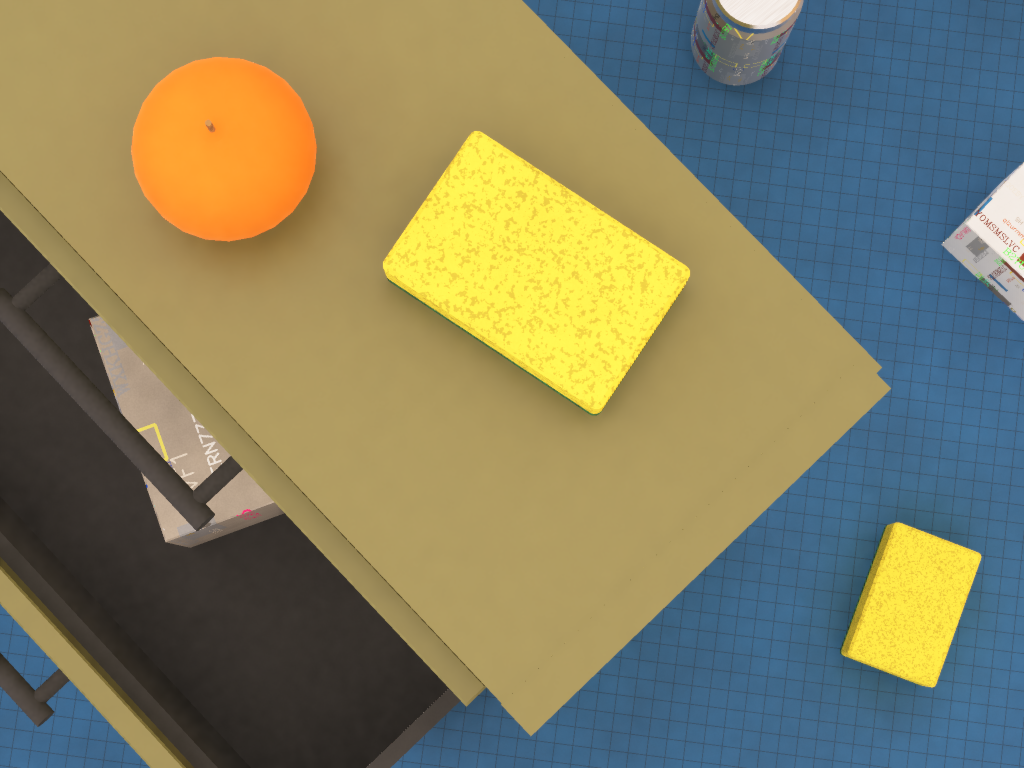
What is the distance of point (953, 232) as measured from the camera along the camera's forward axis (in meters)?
1.46

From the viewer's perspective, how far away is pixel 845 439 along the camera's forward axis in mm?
1460

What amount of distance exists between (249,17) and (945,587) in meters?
0.75

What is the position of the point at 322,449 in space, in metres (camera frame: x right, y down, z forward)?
(-0.077, 0.026, 0.829)

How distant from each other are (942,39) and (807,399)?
2.416 ft

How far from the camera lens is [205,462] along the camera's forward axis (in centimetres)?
99.3

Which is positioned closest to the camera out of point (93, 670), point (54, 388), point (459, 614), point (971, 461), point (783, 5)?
point (459, 614)

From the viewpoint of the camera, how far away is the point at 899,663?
1.40 m

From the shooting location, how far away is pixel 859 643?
1.41 metres

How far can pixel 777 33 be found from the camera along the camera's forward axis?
1369 millimetres

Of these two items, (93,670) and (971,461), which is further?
(971,461)

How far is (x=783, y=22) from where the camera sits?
1354mm

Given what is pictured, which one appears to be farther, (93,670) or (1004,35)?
(1004,35)

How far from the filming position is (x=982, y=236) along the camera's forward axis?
1.40 m

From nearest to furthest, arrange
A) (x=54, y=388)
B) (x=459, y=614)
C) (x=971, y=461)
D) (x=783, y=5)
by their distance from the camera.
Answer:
1. (x=459, y=614)
2. (x=54, y=388)
3. (x=783, y=5)
4. (x=971, y=461)

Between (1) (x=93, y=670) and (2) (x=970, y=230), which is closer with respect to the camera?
(1) (x=93, y=670)

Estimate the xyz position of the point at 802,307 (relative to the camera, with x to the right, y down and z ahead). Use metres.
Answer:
(0.118, -0.031, 0.836)

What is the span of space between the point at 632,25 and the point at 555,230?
0.72 meters

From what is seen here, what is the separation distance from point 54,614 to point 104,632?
0.111ft

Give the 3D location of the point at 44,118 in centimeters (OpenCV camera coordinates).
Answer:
(-19.3, -10.9, 84.5)

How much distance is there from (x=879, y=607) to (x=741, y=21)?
0.41 meters

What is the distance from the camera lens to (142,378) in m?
1.00

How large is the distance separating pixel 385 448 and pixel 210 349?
8.2cm
